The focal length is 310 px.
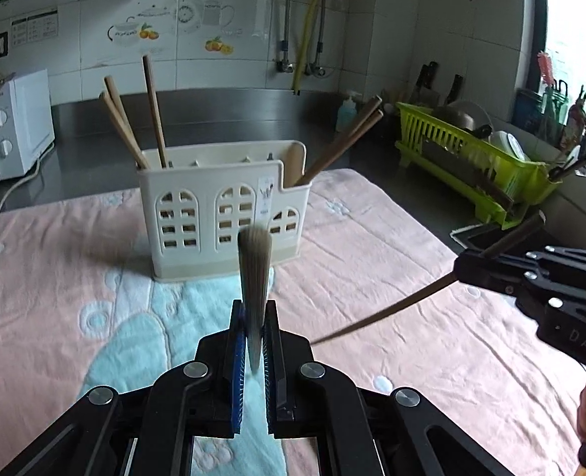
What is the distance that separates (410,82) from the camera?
1090 millimetres

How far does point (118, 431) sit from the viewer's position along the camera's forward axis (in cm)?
5.8

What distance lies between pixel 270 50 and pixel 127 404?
45.73 inches

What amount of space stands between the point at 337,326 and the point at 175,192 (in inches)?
8.77

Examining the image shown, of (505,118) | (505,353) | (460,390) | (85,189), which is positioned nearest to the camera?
(460,390)

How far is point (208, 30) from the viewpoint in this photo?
83.8 centimetres

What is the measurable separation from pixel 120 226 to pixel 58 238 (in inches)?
4.16

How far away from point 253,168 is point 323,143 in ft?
2.21

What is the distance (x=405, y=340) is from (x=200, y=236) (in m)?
0.26

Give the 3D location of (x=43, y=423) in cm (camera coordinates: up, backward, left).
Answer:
(-16.7, -16.3, 20.9)

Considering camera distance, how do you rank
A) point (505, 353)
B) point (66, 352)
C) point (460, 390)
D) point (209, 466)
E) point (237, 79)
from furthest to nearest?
1. point (237, 79)
2. point (505, 353)
3. point (460, 390)
4. point (66, 352)
5. point (209, 466)

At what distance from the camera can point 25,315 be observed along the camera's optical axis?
24.5 cm

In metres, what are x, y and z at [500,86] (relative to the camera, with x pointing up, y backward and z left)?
(0.483, -0.751, -0.705)

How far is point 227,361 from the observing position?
8.5 centimetres

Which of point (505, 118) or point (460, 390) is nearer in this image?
point (460, 390)

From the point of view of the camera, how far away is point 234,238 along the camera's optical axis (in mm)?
347

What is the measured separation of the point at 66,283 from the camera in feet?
0.99

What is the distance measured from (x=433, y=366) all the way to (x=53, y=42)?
1.22 meters

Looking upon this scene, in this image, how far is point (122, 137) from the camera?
224 mm

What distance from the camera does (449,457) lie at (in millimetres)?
53

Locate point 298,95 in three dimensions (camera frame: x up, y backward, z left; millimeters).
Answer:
(551, -1107, -32)

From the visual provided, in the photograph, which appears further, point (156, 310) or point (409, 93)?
point (409, 93)
